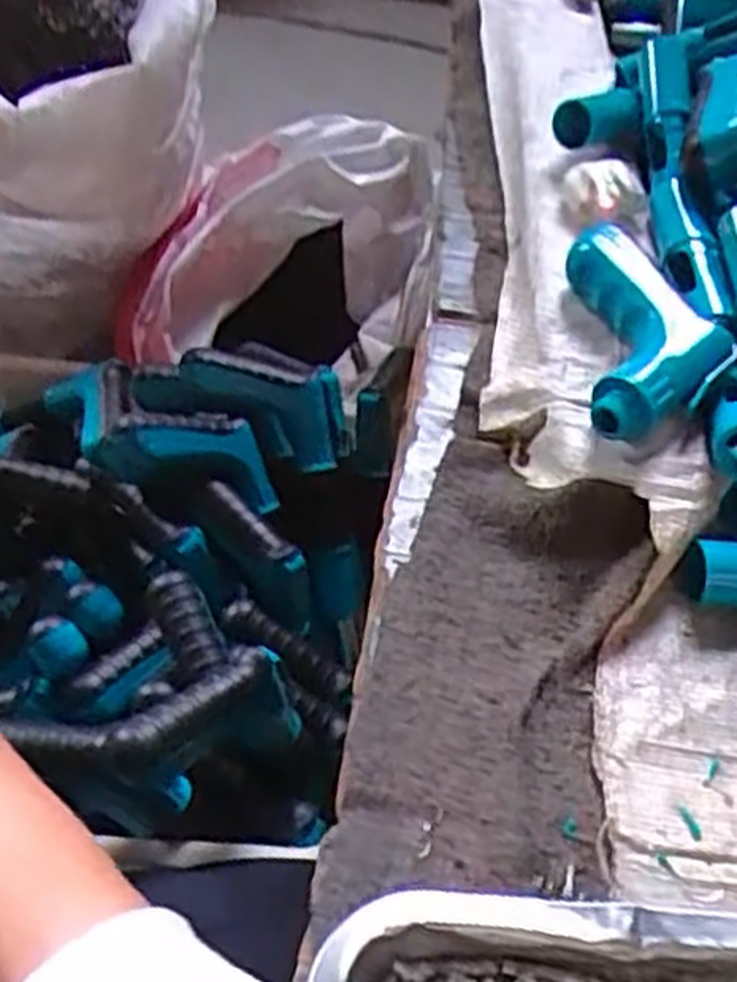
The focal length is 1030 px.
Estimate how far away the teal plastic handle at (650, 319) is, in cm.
50.2
